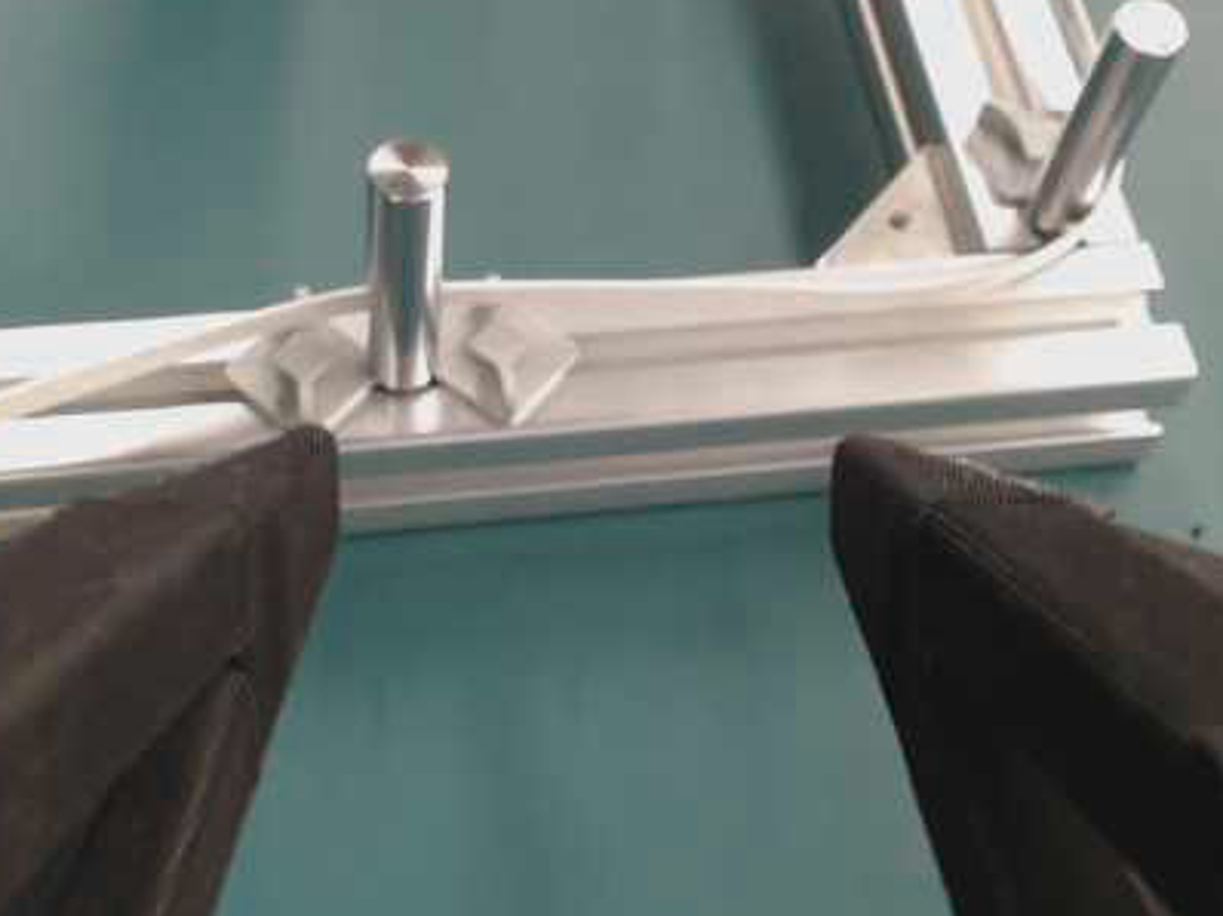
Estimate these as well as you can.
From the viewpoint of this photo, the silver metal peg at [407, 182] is 0.289 metres away.
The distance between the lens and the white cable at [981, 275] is 0.348 metres.
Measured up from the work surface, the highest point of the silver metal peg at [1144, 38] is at 0.083 metres.
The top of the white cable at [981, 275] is 0.035 metres above the work surface.
